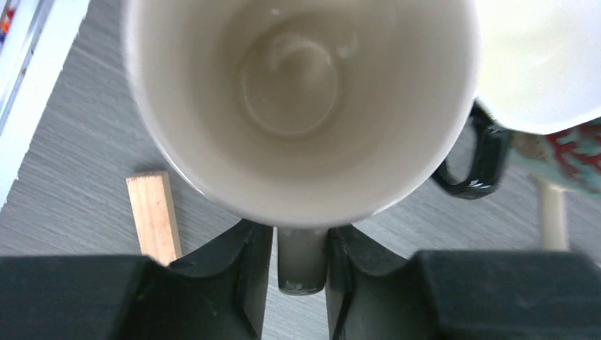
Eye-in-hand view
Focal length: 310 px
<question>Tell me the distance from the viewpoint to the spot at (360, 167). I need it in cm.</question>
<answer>10.4</answer>
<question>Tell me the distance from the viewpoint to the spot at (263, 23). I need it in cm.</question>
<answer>14.2</answer>
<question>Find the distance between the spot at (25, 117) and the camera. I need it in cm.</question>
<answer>21.0</answer>
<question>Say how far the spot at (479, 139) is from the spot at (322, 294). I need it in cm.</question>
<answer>18.1</answer>
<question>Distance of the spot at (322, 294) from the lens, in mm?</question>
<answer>258</answer>
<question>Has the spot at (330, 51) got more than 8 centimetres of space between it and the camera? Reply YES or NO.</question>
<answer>YES</answer>
